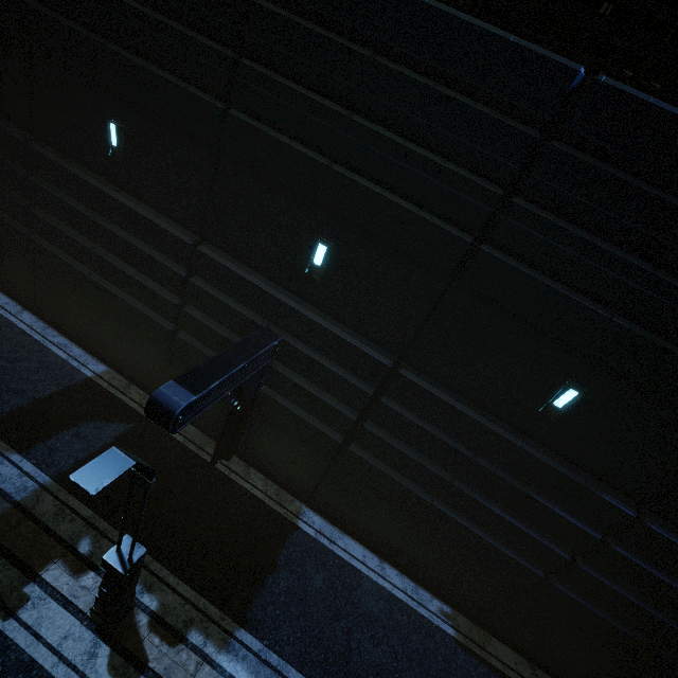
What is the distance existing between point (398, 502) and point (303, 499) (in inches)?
128

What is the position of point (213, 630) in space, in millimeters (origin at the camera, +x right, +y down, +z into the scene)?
(-2750, 6393, 7426)

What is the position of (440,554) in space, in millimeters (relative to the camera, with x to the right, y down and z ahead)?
(2898, 6176, 9711)

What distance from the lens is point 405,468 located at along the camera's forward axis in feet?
28.9

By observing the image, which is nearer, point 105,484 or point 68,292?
point 105,484

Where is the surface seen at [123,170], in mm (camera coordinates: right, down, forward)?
(-5664, -4439, 8906)

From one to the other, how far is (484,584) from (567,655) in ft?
9.50

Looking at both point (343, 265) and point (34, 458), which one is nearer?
point (343, 265)

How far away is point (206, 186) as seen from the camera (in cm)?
823

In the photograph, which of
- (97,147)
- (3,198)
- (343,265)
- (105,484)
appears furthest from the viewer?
(3,198)

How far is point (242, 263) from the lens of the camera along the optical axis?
888cm

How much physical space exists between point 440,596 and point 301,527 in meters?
4.68

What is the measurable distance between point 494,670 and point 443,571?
2.57m

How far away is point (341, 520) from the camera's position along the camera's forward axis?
34.9 feet

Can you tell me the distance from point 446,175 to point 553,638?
12.3 meters

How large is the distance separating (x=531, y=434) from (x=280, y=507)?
732 centimetres

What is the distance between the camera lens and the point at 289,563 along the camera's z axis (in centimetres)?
918

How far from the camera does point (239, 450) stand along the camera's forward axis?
1116 cm

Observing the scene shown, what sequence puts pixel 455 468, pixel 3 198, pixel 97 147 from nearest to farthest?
pixel 455 468
pixel 97 147
pixel 3 198

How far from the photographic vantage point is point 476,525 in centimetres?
881

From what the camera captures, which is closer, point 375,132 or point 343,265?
point 375,132

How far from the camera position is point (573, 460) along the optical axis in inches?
292

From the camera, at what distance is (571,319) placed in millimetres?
6305
